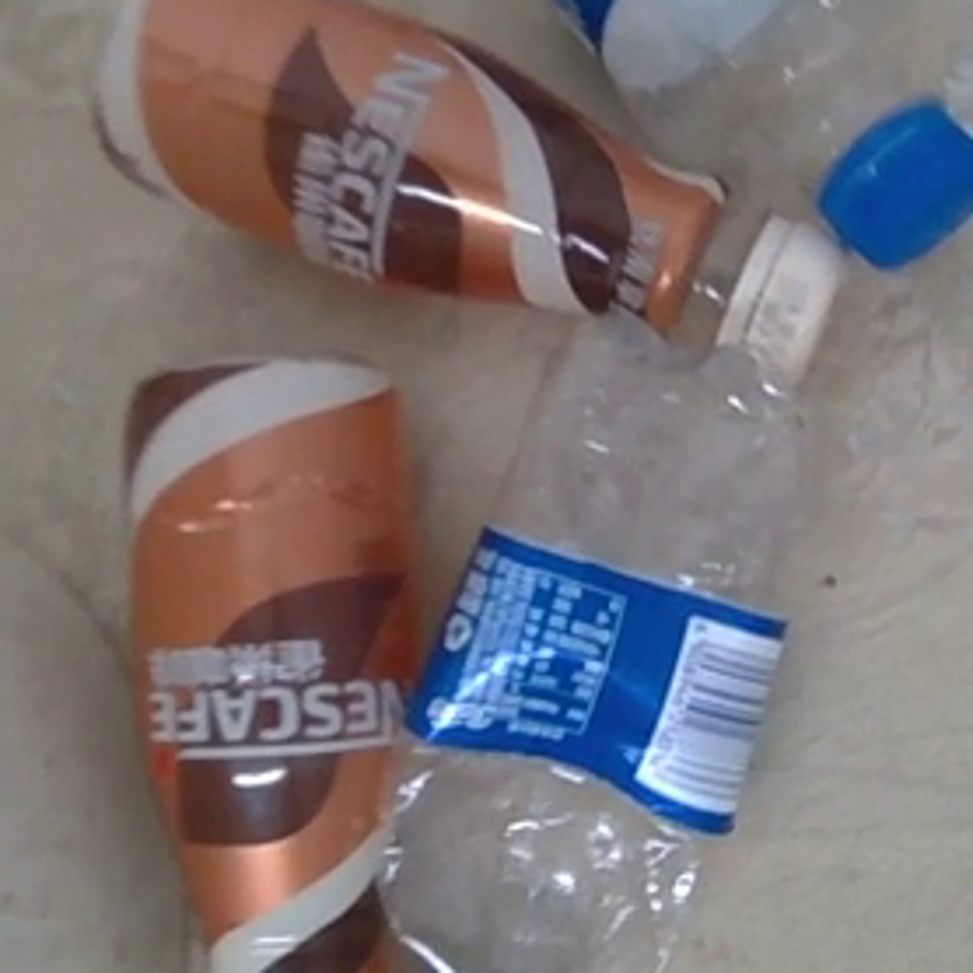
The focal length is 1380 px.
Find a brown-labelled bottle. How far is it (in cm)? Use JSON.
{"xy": [271, 565], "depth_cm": 26.1}
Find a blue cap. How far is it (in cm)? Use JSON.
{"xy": [911, 180], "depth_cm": 25.8}
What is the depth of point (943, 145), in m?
0.26
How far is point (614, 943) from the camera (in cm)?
25.7
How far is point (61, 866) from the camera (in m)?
0.26
